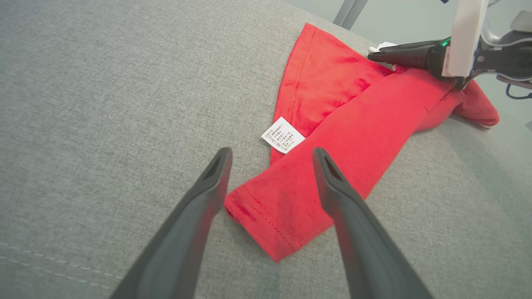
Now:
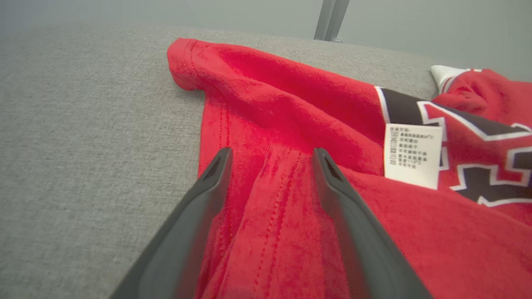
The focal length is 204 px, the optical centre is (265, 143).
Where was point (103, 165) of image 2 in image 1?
[225, 20]
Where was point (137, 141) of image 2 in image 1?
[238, 18]
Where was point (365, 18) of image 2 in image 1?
[368, 29]
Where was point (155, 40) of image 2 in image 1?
out of view
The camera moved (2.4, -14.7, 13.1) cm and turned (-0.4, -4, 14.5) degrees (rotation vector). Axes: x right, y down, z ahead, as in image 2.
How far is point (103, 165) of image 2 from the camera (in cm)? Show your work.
Same point in image 1: (225, 20)
Lens distortion: small
Without the rotation = (225, 20) rotated by (0.4, 4, -14.5) degrees = (210, 32)
Parallax in y = 32 − 165 = -133 px
Pixels from centre = 32 − 143 = -111 px
Depth = (focal length × move down − pixels from centre × move ahead) ÷ parallax = (204 × (-14.7) − (-111) × 13.1) ÷ (-133) = (-2998.8 − (-1454.1)) ÷ (-133) = -1544.7 ÷ (-133) = 11.6 cm
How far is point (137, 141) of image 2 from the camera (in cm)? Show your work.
Same point in image 1: (238, 18)
Lens distortion: small
Without the rotation = (238, 18) rotated by (0.4, 4, -14.5) degrees = (222, 26)
Parallax in y = 26 − 141 = -115 px
Pixels from centre = 26 − 143 = -117 px
Depth = (focal length × move down − pixels from centre × move ahead) ÷ parallax = (204 × (-14.7) − (-117) × 13.1) ÷ (-115) = (-2998.8 − (-1532.7)) ÷ (-115) = -1466.1 ÷ (-115) = 12.7 cm
